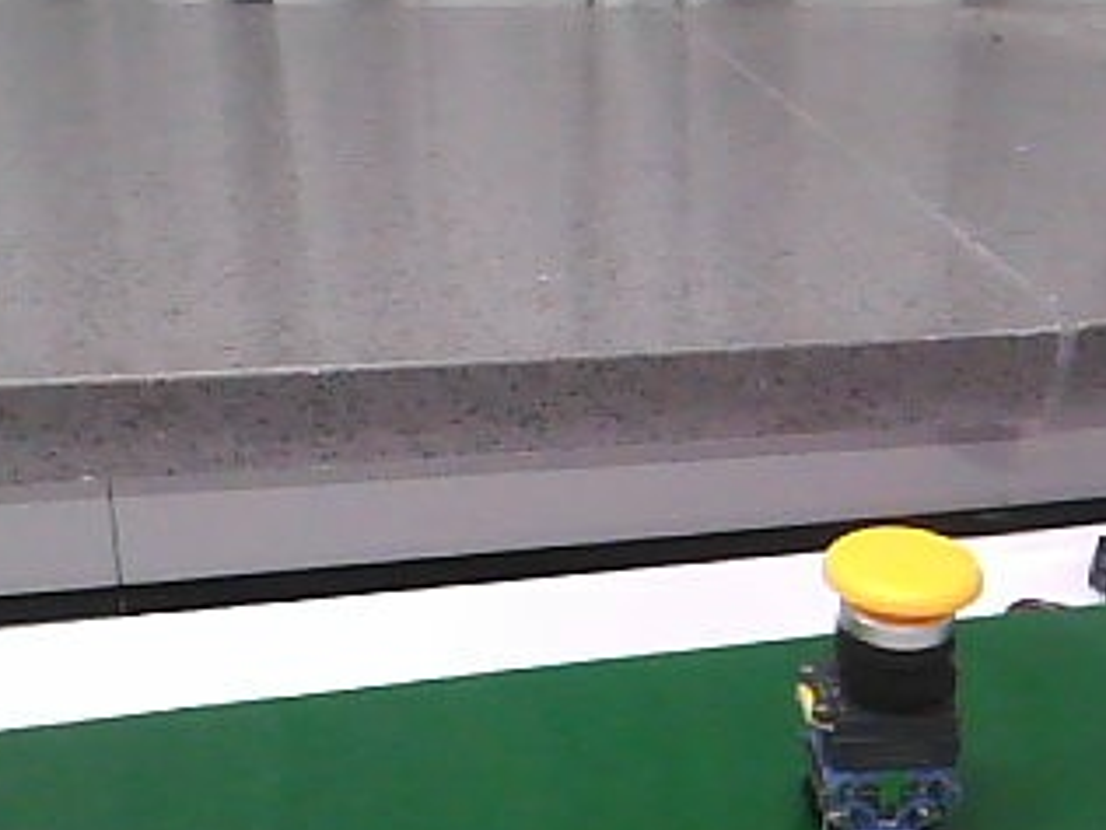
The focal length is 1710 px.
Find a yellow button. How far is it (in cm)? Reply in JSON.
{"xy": [894, 572], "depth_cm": 40.7}
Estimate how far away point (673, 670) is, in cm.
49.7
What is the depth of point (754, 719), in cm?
47.7
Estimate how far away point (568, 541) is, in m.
0.690
